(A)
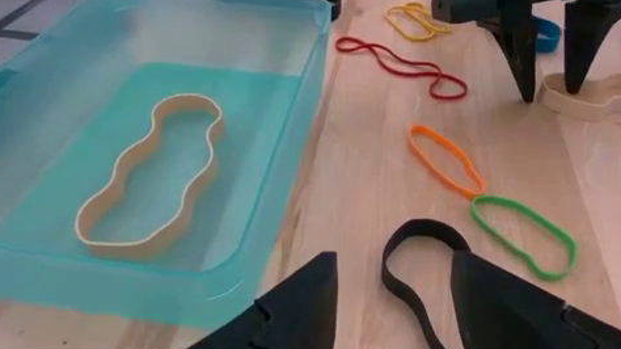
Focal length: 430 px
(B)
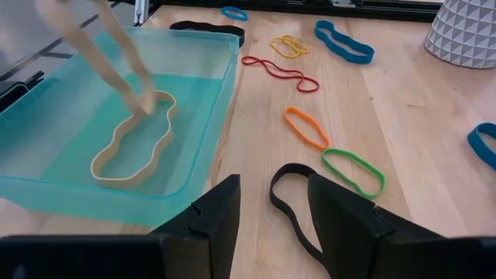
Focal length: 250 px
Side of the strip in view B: right.
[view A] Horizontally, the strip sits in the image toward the left.
